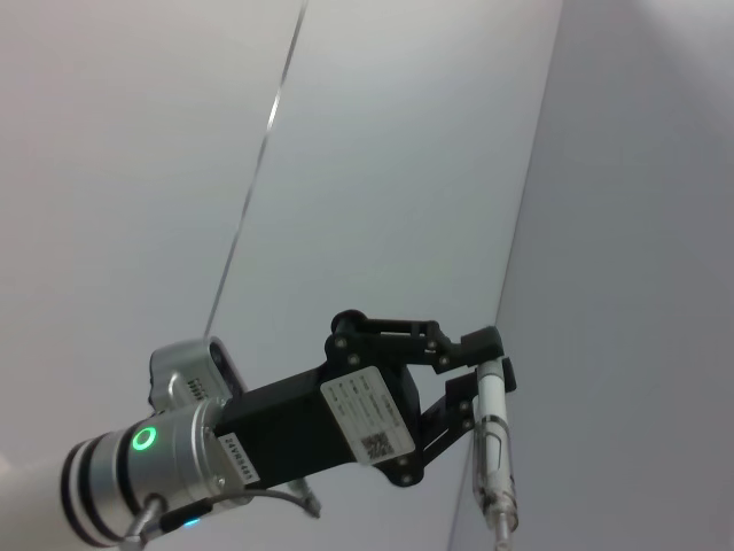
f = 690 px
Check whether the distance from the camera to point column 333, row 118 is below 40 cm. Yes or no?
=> No
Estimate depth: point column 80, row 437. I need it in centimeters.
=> 71.0 cm
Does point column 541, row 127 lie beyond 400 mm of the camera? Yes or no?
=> Yes
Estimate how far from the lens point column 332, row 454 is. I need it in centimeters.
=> 30.9 cm
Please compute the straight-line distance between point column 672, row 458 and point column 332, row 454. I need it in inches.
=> 16.2 in
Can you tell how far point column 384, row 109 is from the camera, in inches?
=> 36.2 in
